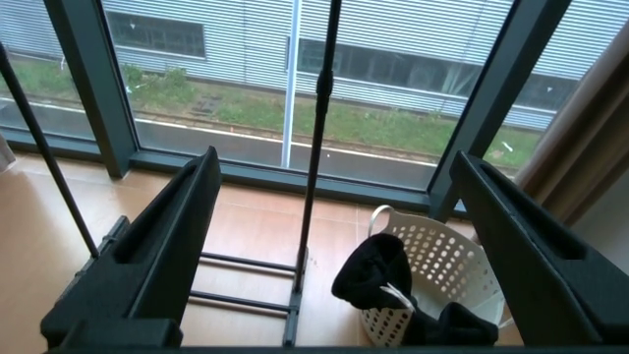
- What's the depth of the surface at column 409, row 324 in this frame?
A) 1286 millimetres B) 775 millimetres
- B
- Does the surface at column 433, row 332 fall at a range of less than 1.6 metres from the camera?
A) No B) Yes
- B
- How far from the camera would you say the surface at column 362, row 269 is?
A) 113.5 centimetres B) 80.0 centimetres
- B
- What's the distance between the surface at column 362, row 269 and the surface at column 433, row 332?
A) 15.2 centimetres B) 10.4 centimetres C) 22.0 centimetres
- C
